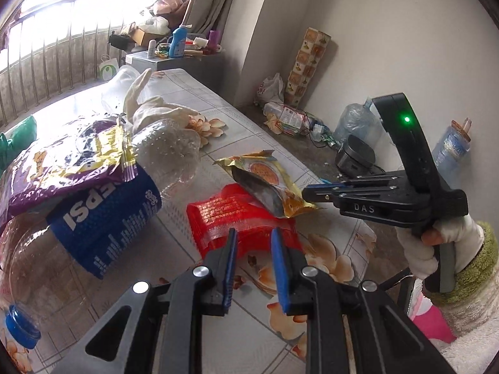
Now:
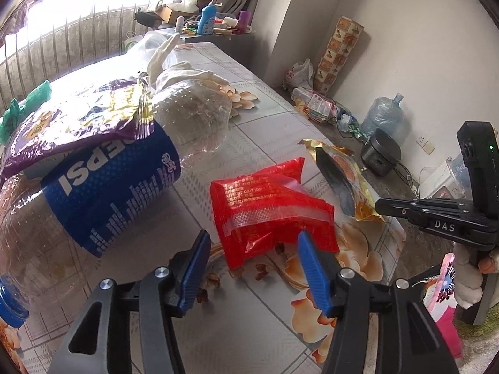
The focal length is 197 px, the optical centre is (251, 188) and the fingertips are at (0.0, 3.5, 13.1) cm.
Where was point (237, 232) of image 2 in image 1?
[213, 243]
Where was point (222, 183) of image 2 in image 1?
[197, 205]
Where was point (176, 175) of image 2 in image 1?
[158, 207]
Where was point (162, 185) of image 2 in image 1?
[148, 216]
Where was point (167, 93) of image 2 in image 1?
[144, 136]
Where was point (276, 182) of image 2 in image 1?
[241, 200]
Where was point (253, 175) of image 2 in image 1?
[222, 196]
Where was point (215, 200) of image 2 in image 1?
[192, 220]
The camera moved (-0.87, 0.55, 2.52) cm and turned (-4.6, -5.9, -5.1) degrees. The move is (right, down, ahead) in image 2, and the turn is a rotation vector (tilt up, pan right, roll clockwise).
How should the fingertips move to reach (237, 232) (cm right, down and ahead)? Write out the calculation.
Same point in image 1: (213, 243)
Lens distortion: small
With the camera's turn undone = (213, 243) rotated by (4.6, 5.9, 5.1) degrees = (230, 223)
Disparity in y = 223 - 232 = -9 px, too small to triangulate
Estimated depth: about 12.5 cm
Right of the camera = (x - centre x) * depth / focal length = (237 - 251) * 12.5 / 197 = -0.9 cm
Down from the camera = (y - centre y) * depth / focal length = (232 - 188) * 12.5 / 197 = 2.8 cm
Offset = (right, down, depth) - fingertips = (-0.9, 2.8, 12.5) - (0.0, 3.5, 13.1) = (-0.9, -0.7, -0.6) cm
Is that point where the fingertips would close? yes
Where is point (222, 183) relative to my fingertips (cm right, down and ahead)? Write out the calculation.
Same point in image 1: (197, 205)
Lens distortion: small
With the camera's turn undone = (197, 205) rotated by (4.6, 5.9, 5.1) degrees = (218, 185)
Disparity in x = 218 - 222 = -4 px, too small to triangulate
Estimated depth: about 14.1 cm
Right of the camera = (x - centre x) * depth / focal length = (222 - 251) * 14.1 / 197 = -2.1 cm
Down from the camera = (y - centre y) * depth / focal length = (183 - 188) * 14.1 / 197 = -0.4 cm
Offset = (right, down, depth) - fingertips = (-2.1, -0.4, 14.1) - (0.0, 3.5, 13.1) = (-2.1, -3.9, 1.0) cm
Is that point where the fingertips would close? no
